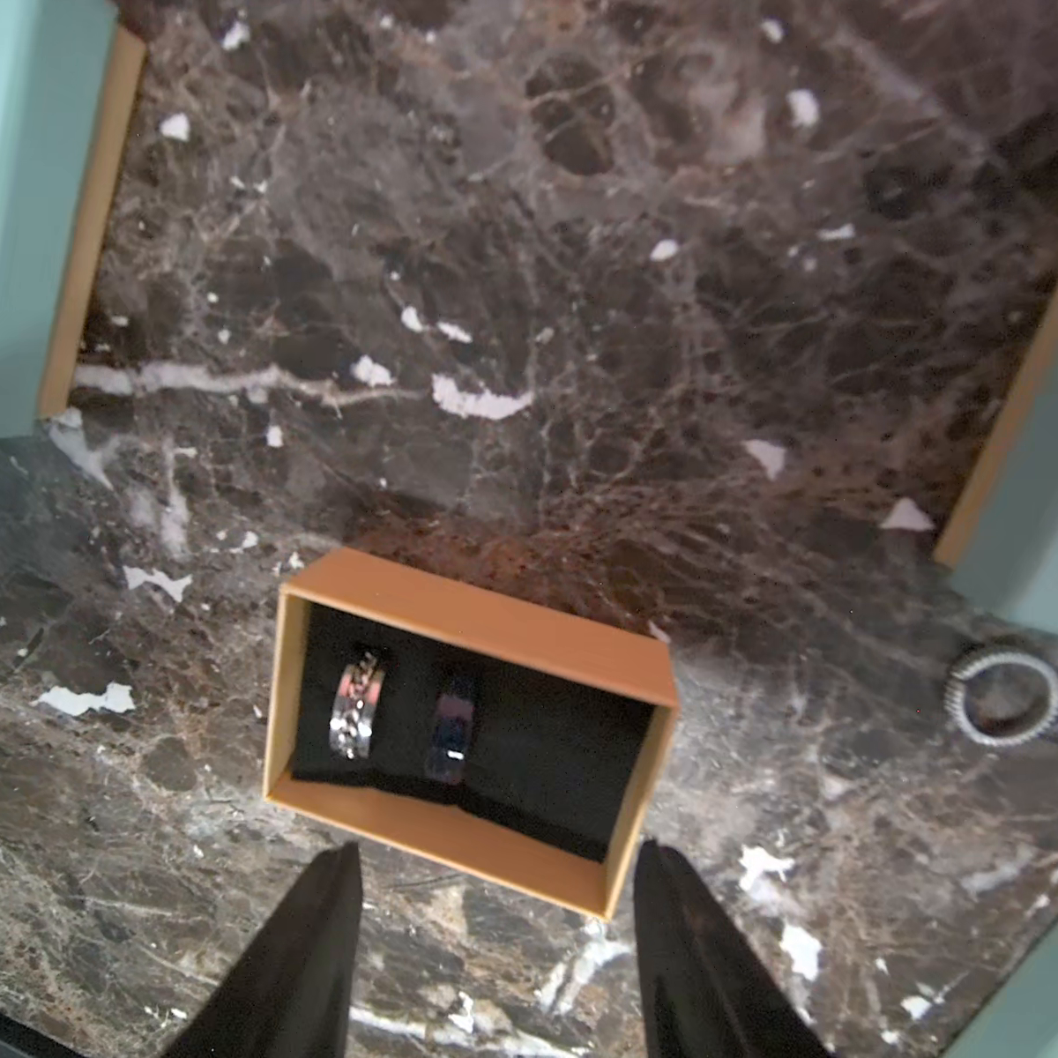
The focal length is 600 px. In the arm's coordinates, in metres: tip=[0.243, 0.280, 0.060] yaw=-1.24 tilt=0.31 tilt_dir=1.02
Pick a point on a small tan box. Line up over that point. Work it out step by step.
Small tan box: at (584, 651)
Going straight down, the gripper lands at: (525, 759)
Gap right in the image ≈ 0.011 m
Gap up in the image ≈ 0.027 m
Image right, in the arm's axes = (cos(yaw), sin(yaw)) = (cos(-1.24), sin(-1.24)) = (0.325, -0.946)
Image up, in the arm's axes = (-sin(yaw), cos(yaw)) = (0.946, 0.325)
Move = gap right × image right + gap up × image up = 0.011 × (0.325, -0.946) + 0.027 × (0.946, 0.325) = (0.029, -0.002) m
Goal = tip + move = (0.243, 0.280) + (0.029, -0.002) = (0.272, 0.278) m
Length of the move = √(0.029² + (-0.002)²) = 0.029 m
Lined up to begin with (within 0.02 m)? 0.029 ≥ 0.02, so no
